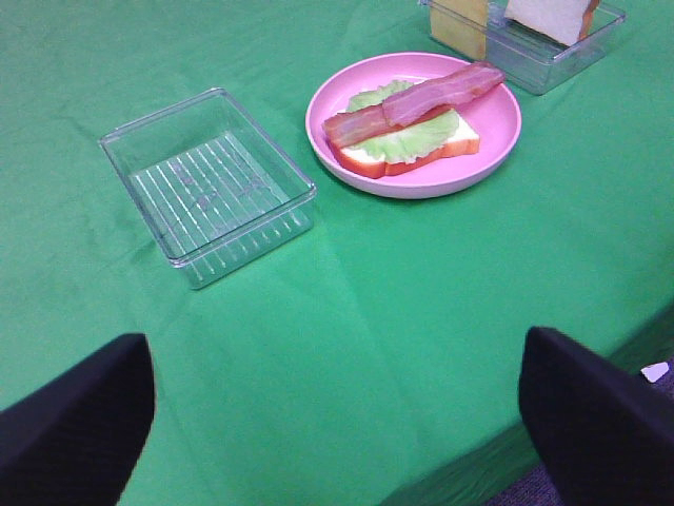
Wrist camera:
1. What is the forward (approach-axis) distance from the jaw tips to the reddish bacon strip located at (432, 97)? A rough figure will do. Write numbers in words.
Four hundred thirty-three millimetres.
2. Left or right: where is the reddish bacon strip located at (432, 97) relative to the jaws?
Right.
3. For the hand to aim right at the reddish bacon strip located at (432, 97), up or down according to its camera?
Up.
